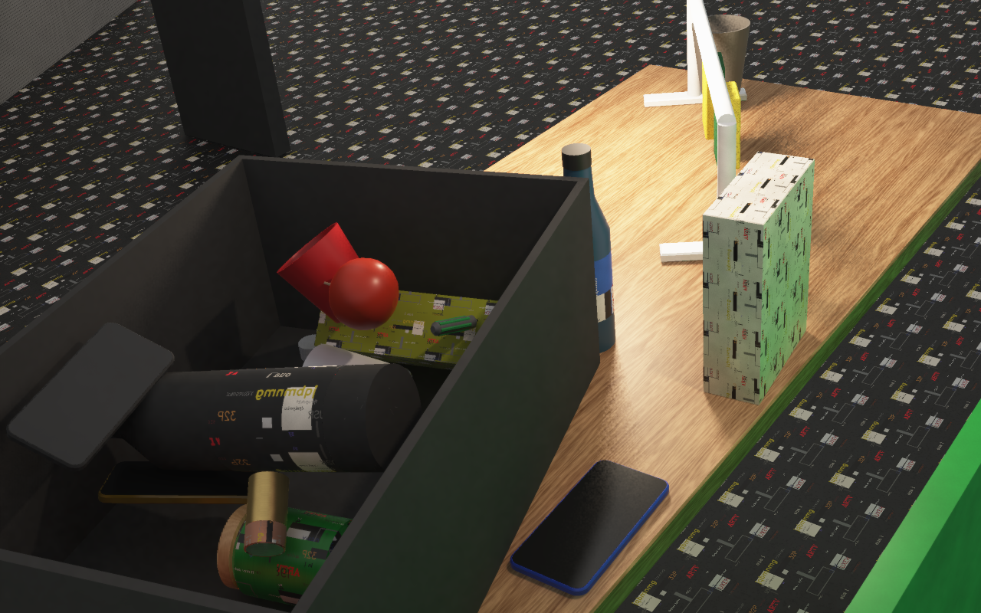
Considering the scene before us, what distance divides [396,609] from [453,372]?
0.588 feet

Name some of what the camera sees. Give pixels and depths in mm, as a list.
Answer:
- screwdriver [453,325]: 1118 mm
- box [756,275]: 1082 mm

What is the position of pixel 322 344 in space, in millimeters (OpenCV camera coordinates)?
(-170, 38, 1169)

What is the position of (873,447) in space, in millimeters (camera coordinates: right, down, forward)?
(771, 283, 2329)

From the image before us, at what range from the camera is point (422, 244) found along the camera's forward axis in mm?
1238

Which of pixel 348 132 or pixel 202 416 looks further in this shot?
pixel 348 132

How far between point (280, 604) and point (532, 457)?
25.6 centimetres

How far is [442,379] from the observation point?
4.088ft

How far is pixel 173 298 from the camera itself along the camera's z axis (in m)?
1.173

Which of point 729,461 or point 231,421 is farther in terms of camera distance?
point 729,461

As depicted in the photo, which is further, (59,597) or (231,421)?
(231,421)

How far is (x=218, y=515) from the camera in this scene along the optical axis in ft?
3.581

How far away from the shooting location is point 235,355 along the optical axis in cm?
129.1

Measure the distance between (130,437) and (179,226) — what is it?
248 mm

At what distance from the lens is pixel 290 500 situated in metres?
1.099

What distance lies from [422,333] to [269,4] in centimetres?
467.4

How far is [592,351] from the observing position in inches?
47.71

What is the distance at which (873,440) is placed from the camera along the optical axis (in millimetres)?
2347
